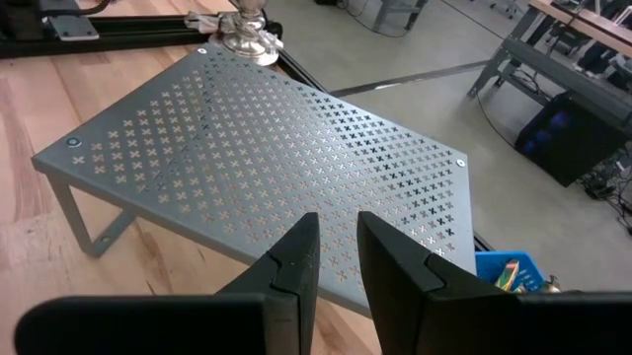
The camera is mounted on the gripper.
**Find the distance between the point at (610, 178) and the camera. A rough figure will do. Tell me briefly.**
Its depth is about 2.5 metres.

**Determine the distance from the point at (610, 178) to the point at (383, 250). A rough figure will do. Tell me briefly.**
The distance is about 3.3 metres.

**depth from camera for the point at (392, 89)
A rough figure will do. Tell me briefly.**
2.7 metres or so.

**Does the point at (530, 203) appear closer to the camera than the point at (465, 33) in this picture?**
yes

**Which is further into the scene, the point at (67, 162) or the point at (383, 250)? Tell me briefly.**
It's the point at (67, 162).

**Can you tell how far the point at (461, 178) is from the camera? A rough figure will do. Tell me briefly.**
0.3 metres, roughly.

